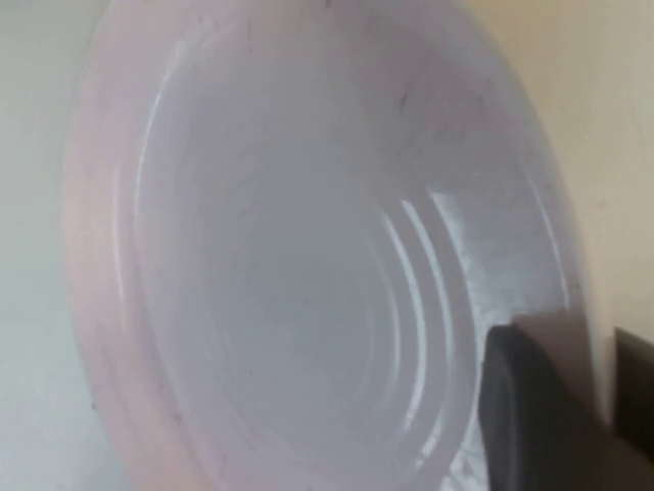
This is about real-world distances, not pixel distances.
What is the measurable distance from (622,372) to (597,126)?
0.07 metres

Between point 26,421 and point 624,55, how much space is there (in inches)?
10.91

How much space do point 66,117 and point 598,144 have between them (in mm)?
195

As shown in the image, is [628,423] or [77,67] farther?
[77,67]

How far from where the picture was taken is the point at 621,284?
0.492ft

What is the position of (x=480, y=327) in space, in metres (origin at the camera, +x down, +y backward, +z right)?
(0.019, -0.155, 0.041)

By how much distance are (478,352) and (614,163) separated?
0.06 metres

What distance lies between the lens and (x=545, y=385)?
0.294 ft

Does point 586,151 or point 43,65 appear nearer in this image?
point 586,151

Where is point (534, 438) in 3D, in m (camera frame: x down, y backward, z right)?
(0.023, -0.076, 0.026)

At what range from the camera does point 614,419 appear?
105 mm

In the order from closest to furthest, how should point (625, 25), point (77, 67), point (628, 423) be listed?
point (628, 423)
point (625, 25)
point (77, 67)

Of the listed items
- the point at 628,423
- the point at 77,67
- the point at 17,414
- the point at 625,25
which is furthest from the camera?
the point at 17,414

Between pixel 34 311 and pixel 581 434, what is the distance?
25.2cm

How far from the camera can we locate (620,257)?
0.495ft

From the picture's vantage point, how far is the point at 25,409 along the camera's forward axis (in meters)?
0.28

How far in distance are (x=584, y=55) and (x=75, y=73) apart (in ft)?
0.61

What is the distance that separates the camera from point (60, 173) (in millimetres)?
254

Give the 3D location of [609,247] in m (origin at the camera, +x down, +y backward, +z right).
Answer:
(-0.001, -0.151, 0.070)

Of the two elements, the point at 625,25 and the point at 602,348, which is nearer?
the point at 602,348

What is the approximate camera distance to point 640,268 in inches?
5.88

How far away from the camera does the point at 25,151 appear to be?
0.865 feet

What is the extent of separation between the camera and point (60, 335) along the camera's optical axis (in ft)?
0.87
